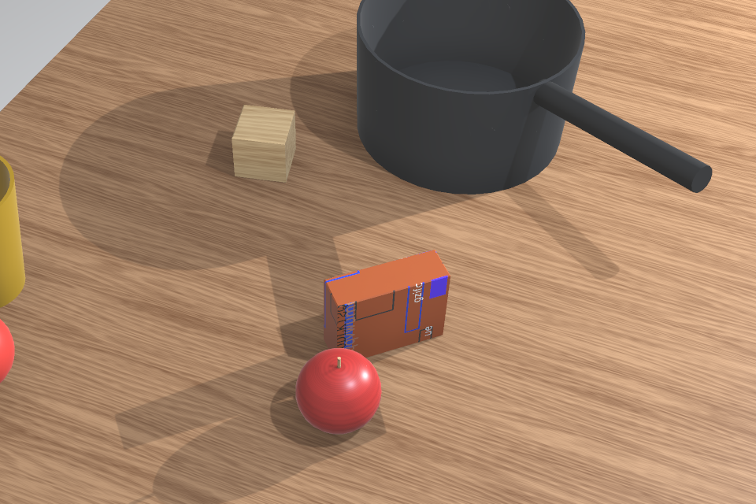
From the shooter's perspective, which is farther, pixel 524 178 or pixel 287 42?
pixel 287 42

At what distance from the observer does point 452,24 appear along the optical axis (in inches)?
41.15

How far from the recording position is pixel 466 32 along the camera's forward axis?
105.2 centimetres

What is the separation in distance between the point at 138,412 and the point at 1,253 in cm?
15.9

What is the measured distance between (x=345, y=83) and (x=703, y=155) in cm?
35.0

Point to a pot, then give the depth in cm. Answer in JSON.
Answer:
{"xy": [477, 123], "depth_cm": 88.7}

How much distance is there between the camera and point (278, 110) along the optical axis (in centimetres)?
94.6

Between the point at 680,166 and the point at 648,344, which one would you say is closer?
the point at 680,166

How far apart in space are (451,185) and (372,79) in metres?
0.116

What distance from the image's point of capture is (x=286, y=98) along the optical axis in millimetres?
1032

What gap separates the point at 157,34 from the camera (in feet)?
3.592

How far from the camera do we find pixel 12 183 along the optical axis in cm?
78.3

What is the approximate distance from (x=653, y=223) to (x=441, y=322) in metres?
0.234

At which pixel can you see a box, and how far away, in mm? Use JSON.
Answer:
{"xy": [387, 305], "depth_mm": 782}

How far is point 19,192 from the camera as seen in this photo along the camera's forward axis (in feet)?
3.048

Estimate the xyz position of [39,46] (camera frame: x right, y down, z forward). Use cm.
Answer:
(-68.3, -41.5, 215.4)

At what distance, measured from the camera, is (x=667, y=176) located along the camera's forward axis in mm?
787

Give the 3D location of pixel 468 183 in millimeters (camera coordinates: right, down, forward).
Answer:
(80, -60, 939)

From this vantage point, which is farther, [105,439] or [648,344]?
[648,344]
